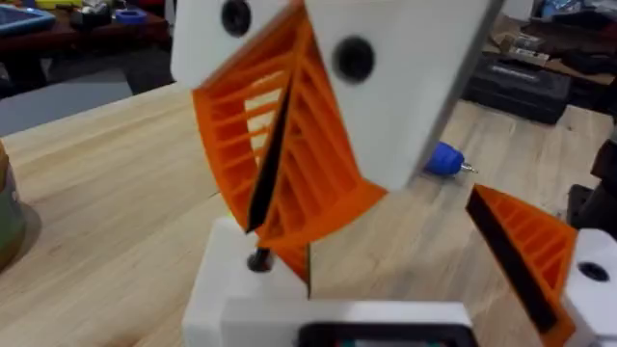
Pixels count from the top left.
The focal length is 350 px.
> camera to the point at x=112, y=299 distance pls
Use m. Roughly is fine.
0.31 m.
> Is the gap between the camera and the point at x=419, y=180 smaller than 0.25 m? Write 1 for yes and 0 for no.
0
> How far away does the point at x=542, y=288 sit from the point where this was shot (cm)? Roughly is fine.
About 16 cm from the camera.
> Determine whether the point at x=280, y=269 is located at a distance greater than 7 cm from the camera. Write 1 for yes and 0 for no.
1
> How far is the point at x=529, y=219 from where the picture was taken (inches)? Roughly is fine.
Close to 7 in.
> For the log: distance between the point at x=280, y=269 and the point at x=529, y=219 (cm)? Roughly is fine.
Just about 14 cm.
